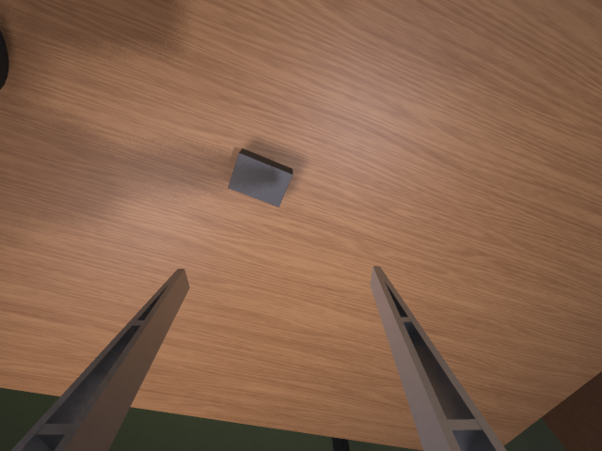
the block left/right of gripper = left
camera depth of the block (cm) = 23.2
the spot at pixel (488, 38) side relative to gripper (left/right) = right
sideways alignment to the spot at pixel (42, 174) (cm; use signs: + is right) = -22.8
